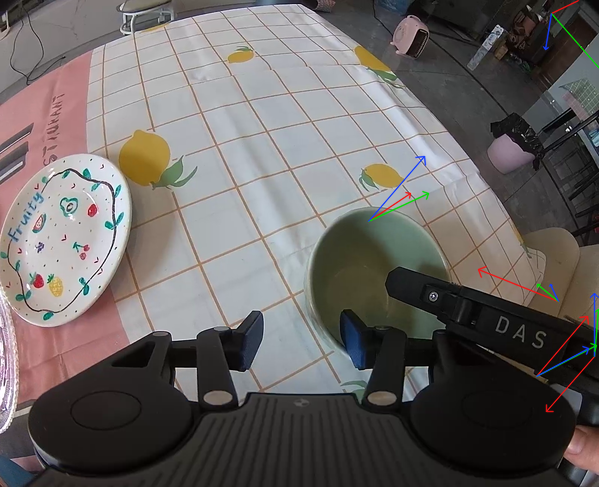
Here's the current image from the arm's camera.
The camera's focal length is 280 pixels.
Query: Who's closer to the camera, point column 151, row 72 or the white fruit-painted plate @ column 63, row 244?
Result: the white fruit-painted plate @ column 63, row 244
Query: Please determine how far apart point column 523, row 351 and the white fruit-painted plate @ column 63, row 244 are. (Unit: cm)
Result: 27.4 cm
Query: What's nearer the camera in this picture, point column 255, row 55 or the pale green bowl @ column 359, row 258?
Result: the pale green bowl @ column 359, row 258
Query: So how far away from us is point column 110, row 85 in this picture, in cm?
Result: 22.2 cm
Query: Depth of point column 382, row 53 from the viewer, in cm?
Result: 113.5 cm
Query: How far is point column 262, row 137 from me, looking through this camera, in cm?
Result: 23.4 cm
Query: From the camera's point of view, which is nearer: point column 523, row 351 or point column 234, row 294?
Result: point column 523, row 351
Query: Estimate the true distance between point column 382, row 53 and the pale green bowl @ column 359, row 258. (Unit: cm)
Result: 144.6 cm
